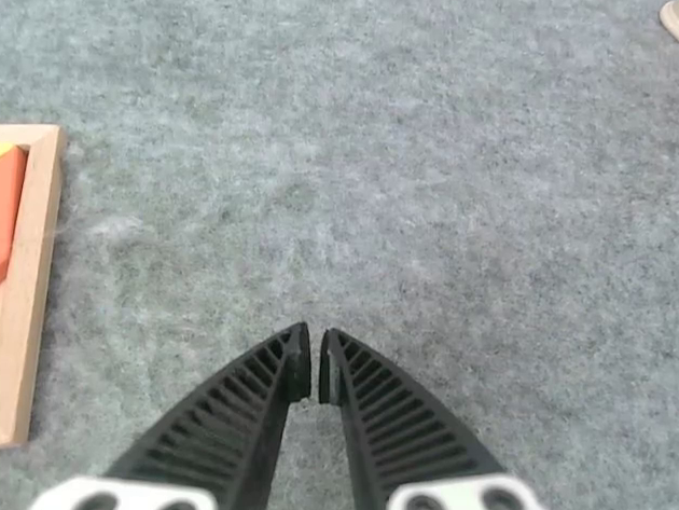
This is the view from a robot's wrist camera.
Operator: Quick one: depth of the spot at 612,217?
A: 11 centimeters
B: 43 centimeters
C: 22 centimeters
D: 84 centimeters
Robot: C
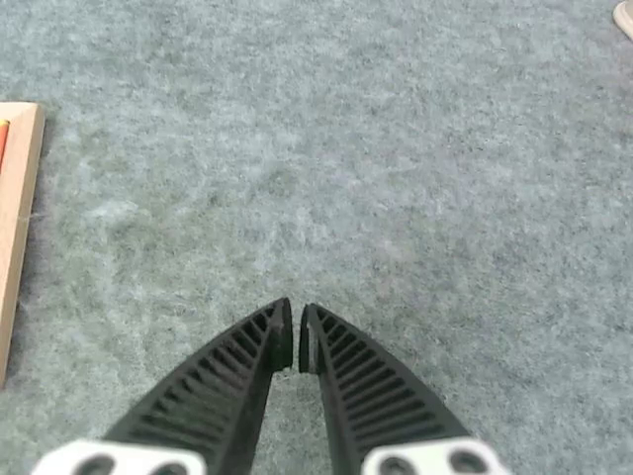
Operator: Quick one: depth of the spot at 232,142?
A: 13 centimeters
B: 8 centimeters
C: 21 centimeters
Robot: C
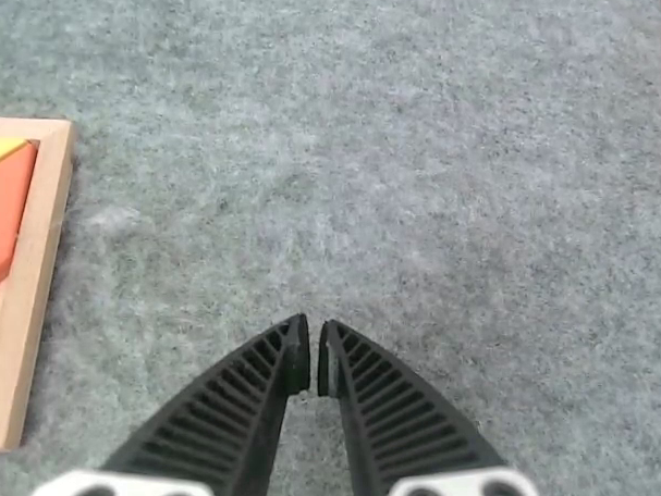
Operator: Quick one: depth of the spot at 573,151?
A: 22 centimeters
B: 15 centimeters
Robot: A
